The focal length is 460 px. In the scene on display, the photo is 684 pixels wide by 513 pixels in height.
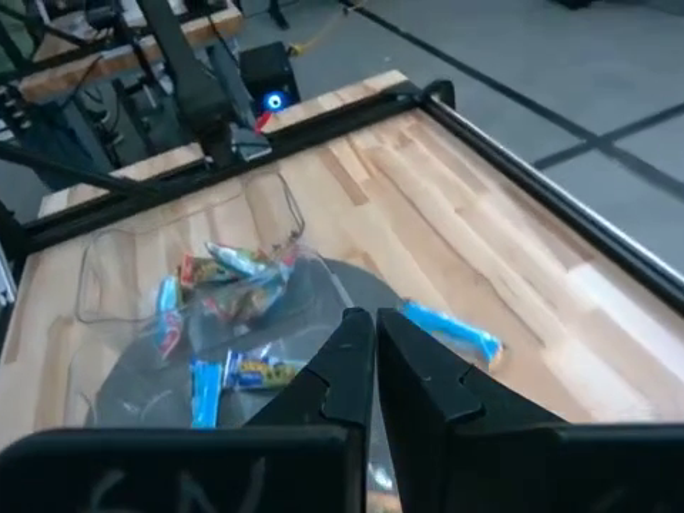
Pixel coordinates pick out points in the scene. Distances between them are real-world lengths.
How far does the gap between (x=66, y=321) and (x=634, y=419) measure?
0.665 metres

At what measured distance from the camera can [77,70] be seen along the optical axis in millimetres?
1508

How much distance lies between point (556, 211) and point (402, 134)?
309mm

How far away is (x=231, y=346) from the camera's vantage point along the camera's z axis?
528 mm

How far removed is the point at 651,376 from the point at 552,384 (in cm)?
8.4

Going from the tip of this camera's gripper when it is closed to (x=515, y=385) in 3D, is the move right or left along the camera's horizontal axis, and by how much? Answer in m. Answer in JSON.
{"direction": "right", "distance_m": 0.152}

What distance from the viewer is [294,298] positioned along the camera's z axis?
562 millimetres

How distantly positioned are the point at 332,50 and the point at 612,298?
348.5 centimetres

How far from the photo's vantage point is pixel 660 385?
406 millimetres

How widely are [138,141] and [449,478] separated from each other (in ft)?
9.989

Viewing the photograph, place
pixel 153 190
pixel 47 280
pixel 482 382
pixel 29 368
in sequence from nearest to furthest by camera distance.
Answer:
pixel 482 382
pixel 29 368
pixel 47 280
pixel 153 190

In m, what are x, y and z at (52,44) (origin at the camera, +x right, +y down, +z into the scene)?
(-1.088, -0.794, 1.706)

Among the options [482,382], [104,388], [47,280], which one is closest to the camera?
[482,382]

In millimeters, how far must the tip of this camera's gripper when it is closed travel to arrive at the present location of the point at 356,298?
439

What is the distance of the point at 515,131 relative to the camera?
224.8 centimetres

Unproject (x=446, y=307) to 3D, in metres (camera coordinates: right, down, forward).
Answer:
(0.116, 0.056, 0.515)

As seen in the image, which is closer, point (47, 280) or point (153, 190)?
point (47, 280)

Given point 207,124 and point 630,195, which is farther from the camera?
point 630,195

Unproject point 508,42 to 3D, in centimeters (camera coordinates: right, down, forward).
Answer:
(108.5, -140.3, 301.1)

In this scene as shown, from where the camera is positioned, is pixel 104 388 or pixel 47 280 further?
pixel 47 280

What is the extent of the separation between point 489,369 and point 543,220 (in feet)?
0.761

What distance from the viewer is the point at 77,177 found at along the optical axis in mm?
714

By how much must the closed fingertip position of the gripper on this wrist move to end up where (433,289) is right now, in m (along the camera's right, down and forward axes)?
(0.096, 0.021, 0.426)

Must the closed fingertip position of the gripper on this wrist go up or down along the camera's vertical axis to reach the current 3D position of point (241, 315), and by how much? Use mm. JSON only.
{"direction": "down", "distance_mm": 52}

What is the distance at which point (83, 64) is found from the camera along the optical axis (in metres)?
1.518

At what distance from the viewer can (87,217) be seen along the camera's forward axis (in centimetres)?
78.0

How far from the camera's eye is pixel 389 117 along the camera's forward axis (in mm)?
844
